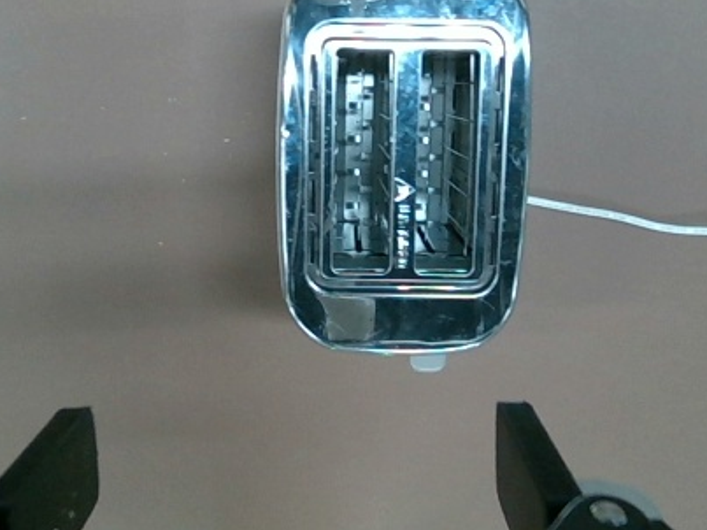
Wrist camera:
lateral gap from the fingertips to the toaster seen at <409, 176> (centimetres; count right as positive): +6
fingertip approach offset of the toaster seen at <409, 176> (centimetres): 26
